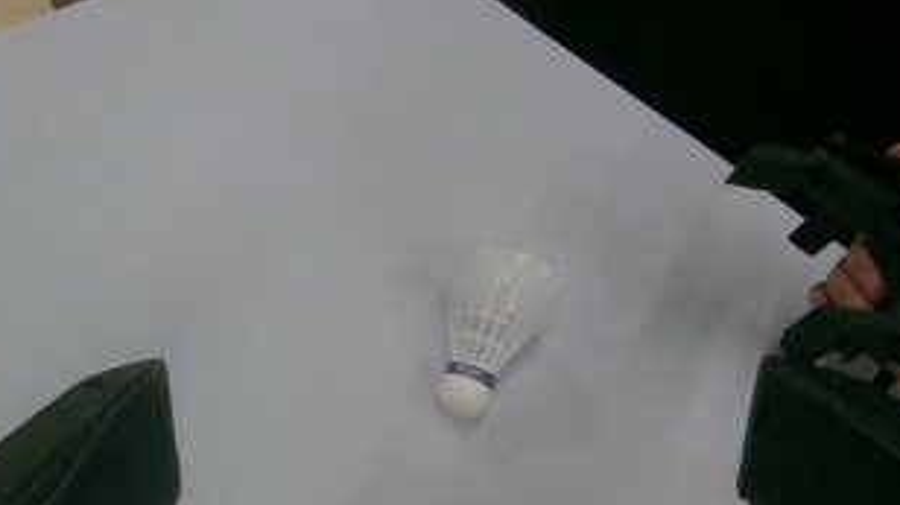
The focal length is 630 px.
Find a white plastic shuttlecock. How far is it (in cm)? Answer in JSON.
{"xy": [504, 287], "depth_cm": 30.0}
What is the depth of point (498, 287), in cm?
30.1
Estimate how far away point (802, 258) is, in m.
0.462
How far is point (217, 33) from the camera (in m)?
0.392
